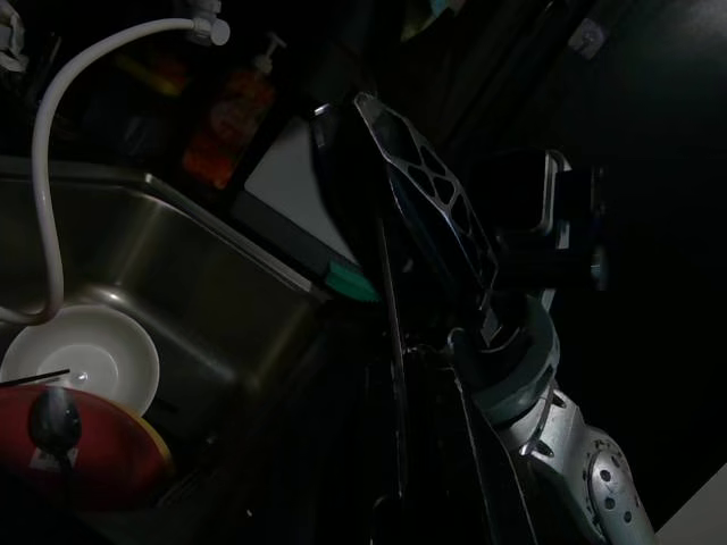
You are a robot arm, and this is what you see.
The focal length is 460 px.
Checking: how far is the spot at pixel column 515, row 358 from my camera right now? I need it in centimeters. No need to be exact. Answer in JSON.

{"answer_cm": 19}

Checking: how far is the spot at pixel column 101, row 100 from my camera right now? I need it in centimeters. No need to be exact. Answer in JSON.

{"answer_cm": 60}

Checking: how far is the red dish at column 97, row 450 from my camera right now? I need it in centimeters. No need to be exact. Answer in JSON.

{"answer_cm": 42}

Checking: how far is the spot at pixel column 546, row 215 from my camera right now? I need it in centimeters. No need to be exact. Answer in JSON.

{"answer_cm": 19}

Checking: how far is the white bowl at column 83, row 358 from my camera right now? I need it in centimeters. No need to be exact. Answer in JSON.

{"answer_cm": 50}

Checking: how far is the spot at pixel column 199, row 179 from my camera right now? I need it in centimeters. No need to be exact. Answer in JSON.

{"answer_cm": 74}

